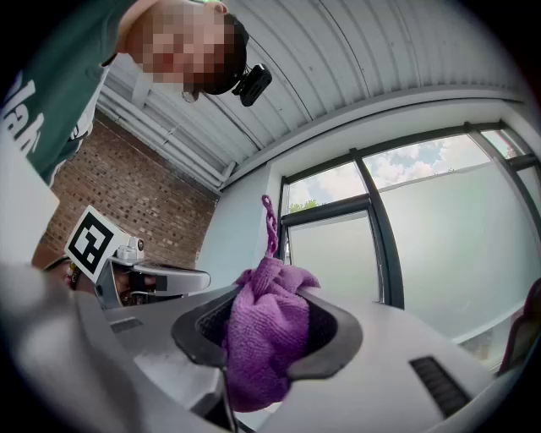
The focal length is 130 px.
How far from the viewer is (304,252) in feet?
3.941

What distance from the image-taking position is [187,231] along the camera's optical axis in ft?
5.110

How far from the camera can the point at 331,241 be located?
1.070 meters

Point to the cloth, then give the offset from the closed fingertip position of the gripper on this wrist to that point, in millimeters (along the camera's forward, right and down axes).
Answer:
(264, 334), offset (-51, 3, 9)

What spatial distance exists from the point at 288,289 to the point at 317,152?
1.530 m

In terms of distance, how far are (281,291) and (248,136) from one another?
1854mm

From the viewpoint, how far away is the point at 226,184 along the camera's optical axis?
2004 millimetres

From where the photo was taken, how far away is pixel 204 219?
1.791m

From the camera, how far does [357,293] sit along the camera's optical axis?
0.825 metres

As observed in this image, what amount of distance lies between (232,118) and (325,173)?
1.318 m

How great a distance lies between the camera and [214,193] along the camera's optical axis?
6.569 feet

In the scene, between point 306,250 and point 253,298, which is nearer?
point 253,298

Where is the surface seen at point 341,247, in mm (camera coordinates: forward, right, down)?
(1009, 600, 233)

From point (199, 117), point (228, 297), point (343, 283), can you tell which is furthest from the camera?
point (199, 117)

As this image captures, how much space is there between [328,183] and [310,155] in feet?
1.237

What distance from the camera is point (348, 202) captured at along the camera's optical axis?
95.3 centimetres

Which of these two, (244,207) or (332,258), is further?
(244,207)

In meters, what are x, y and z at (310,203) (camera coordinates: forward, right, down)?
(1.338, 0.425, -0.181)
